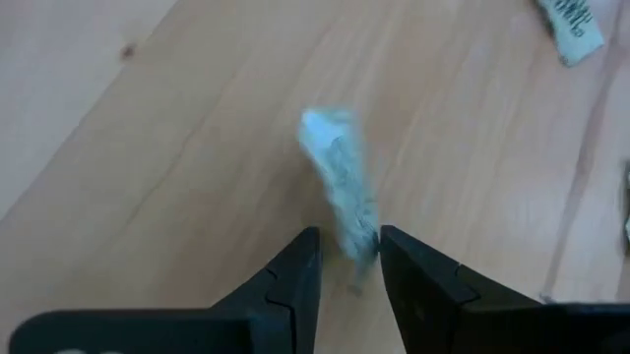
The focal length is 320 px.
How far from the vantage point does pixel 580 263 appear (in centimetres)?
13.9

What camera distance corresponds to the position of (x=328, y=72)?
0.106m

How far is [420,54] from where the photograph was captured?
11.9 cm

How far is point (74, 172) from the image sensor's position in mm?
80

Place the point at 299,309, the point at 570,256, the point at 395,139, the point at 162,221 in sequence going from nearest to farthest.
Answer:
the point at 299,309
the point at 162,221
the point at 395,139
the point at 570,256

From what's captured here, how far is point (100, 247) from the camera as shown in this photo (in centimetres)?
8.1

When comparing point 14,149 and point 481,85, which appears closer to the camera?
point 14,149

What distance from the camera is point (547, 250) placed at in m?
0.133

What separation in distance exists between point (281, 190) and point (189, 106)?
1.40 inches

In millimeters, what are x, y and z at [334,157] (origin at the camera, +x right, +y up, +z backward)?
(5, 7, -98)

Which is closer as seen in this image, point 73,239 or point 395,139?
point 73,239

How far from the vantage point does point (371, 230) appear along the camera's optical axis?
10.4cm

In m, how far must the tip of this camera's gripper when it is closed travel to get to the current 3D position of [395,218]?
0.018

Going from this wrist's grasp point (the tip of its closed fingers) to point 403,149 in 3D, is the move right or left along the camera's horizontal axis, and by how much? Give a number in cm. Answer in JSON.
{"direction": "right", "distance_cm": 2.0}

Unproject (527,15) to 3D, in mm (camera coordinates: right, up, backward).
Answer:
(93, 73, -140)

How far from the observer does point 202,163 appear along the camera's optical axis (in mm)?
91

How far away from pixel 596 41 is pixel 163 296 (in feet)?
0.697

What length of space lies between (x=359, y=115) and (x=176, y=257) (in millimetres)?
71

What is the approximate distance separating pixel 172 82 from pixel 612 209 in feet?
0.636

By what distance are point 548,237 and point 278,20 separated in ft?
0.452

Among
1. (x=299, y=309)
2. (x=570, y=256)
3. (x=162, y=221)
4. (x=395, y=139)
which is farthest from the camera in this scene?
(x=570, y=256)

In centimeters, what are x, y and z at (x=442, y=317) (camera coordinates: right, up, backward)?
(2.5, -2.7, -6.3)

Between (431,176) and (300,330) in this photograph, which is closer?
(300,330)

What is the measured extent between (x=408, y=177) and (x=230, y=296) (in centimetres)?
7.4

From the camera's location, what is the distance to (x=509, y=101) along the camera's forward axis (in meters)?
0.132

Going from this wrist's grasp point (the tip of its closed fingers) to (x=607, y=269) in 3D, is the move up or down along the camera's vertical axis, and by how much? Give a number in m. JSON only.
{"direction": "down", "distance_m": 0.022}

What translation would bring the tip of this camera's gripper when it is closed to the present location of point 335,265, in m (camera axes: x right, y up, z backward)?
(-0.005, -0.008, 0.008)
